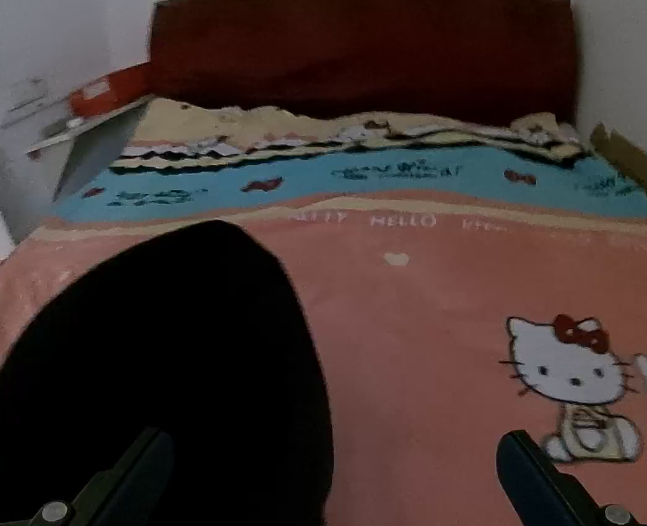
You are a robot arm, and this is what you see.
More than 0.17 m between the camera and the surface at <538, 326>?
Yes

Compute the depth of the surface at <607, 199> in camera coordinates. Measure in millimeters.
654

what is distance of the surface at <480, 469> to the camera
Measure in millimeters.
264

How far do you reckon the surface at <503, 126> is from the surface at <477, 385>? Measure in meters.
1.064

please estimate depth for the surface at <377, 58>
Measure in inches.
42.5

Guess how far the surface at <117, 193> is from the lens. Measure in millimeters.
866

